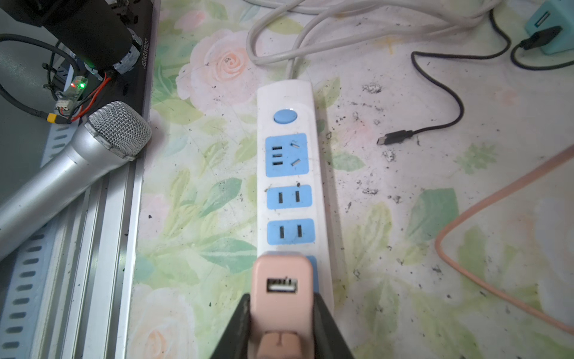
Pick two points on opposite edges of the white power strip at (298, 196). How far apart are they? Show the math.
Physical size: about 4.9 cm
Edge pixels: (257, 200), (323, 194)
Size in pixels = sqrt((323 - 257)^2 + (200 - 194)^2) = 66 px
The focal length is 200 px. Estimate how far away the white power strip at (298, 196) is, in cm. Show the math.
Depth = focal length * physical size / size in pixels = 200 * 4.9 / 66 = 14.8 cm
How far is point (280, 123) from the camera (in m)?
0.169
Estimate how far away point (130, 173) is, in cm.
21.1
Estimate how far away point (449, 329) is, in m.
0.139
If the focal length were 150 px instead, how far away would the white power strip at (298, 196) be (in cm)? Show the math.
Depth = focal length * physical size / size in pixels = 150 * 4.9 / 66 = 11.1 cm
